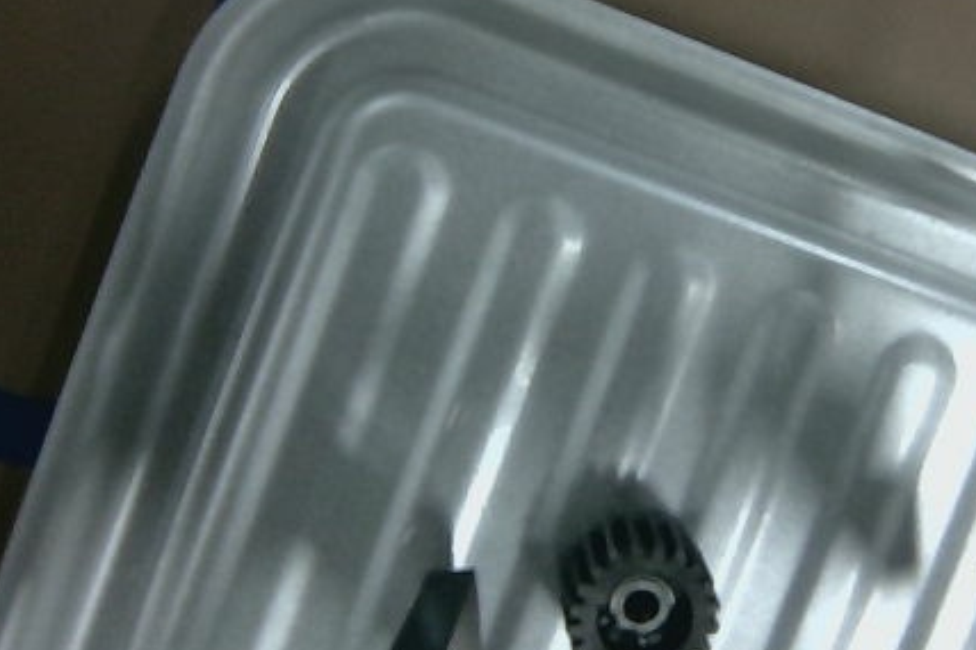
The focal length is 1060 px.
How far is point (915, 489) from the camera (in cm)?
16.2
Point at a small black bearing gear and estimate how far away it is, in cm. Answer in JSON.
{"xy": [639, 603], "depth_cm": 15.0}
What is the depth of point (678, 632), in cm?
15.0
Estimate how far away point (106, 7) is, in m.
0.14
